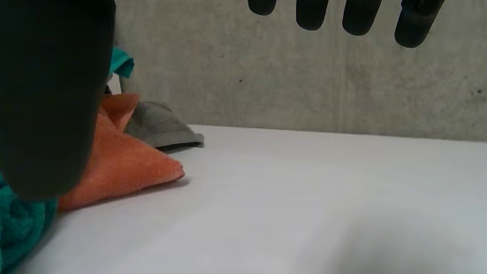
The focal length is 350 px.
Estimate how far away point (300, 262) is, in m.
0.256
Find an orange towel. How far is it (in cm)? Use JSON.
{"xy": [123, 167], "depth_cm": 40.3}
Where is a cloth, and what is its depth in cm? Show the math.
Position in the image: (155, 124)
Edge pixels: (133, 112), (197, 145)
Size in pixels = sqrt((197 - 133)^2 + (145 - 112)^2) = 72 px
Real size ≈ 12.3 cm
Depth = focal length * real size / size in pixels = 350 * 12.3 / 72 = 59.8 cm
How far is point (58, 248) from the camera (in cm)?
29.6
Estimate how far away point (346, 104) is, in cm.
63.2
